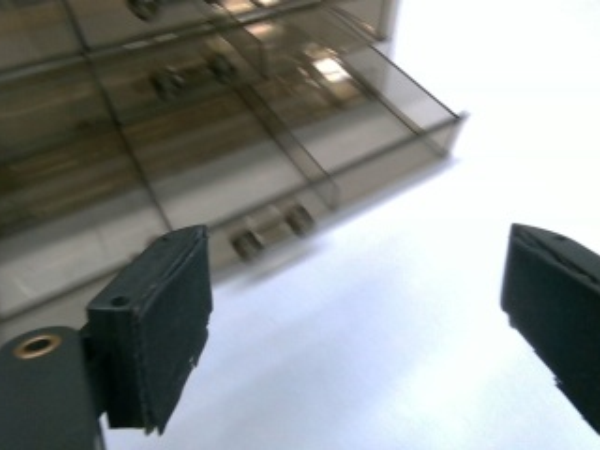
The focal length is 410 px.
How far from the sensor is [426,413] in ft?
0.469

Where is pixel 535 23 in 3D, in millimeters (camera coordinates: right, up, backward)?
(193, 165, -324)

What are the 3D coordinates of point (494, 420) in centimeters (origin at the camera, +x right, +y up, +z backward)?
(6.9, -7.0, -14.1)

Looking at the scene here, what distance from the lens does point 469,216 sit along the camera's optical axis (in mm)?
199

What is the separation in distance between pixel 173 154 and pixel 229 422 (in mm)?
138

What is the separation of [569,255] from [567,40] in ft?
1.040

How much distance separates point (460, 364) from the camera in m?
0.154

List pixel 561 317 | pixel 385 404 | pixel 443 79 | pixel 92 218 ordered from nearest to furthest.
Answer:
pixel 561 317
pixel 385 404
pixel 92 218
pixel 443 79

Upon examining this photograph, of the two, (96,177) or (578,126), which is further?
(578,126)

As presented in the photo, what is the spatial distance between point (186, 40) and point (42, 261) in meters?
0.113

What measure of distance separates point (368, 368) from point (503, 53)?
261 millimetres

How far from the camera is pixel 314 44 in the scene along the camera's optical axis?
20.0 centimetres

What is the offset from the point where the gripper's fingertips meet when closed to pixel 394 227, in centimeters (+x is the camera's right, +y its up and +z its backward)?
(3.2, 0.6, -8.1)

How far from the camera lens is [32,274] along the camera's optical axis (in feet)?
0.573

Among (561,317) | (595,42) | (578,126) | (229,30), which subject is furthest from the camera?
(595,42)

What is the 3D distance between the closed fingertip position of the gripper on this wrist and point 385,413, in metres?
0.069

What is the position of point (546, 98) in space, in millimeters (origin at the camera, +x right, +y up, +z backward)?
(162, 83, -261)

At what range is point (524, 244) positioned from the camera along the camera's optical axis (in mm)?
86

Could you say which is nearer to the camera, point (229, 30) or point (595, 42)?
point (229, 30)

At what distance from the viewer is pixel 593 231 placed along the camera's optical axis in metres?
0.193

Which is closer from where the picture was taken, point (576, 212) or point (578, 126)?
point (576, 212)

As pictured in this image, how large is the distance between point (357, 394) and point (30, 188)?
180 mm

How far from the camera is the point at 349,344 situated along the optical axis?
0.159 metres

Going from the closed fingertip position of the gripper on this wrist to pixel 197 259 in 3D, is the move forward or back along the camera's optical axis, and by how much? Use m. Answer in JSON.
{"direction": "back", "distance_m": 0.027}

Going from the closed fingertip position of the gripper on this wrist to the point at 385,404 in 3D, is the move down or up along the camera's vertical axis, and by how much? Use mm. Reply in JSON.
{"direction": "down", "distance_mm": 57}

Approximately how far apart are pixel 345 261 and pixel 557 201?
11.9 centimetres

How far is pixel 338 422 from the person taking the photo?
0.464ft
